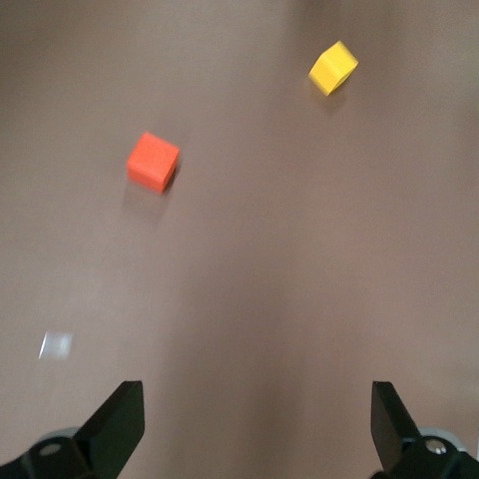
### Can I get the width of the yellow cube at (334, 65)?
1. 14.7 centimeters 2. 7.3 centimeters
2. 7.3 centimeters

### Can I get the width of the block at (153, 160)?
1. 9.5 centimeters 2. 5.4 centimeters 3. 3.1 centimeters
2. 5.4 centimeters

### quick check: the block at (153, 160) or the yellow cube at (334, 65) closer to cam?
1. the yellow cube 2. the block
2. the block

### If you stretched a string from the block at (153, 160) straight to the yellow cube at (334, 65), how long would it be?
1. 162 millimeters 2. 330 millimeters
2. 330 millimeters

